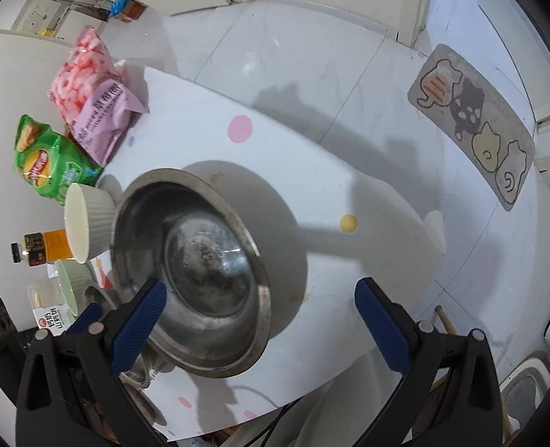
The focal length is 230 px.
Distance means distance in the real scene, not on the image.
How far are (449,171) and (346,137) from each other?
0.443m

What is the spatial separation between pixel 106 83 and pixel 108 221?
0.575 ft

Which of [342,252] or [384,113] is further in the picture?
[384,113]

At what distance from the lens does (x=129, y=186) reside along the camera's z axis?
16.4 cm

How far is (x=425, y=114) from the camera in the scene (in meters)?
0.660

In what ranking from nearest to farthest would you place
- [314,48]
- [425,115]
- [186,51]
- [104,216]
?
[104,216] < [425,115] < [314,48] < [186,51]

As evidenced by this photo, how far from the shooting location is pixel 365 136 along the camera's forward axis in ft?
2.499

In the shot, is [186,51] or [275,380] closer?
[275,380]

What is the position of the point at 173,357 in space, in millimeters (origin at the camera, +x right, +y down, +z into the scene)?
(-100, 137, 181)

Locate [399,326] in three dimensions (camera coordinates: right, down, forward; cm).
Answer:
(4.7, 3.9, 6.9)

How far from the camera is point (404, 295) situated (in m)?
0.152

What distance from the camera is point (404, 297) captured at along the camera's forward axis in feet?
0.498

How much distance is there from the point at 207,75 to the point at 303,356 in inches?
48.20

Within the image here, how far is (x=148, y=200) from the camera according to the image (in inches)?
6.96

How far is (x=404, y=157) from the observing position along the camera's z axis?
72.2 cm

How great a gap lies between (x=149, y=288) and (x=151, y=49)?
1.696m

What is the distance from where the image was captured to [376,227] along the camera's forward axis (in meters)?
0.155

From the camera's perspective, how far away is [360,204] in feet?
0.514

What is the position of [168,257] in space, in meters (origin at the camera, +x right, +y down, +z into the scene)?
(-0.116, 0.038, 0.225)

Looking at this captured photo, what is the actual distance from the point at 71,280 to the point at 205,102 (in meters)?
0.373

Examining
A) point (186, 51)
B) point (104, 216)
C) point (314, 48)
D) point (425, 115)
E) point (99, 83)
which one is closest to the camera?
point (99, 83)

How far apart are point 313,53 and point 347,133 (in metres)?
0.409

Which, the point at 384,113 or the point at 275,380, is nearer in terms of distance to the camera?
the point at 275,380
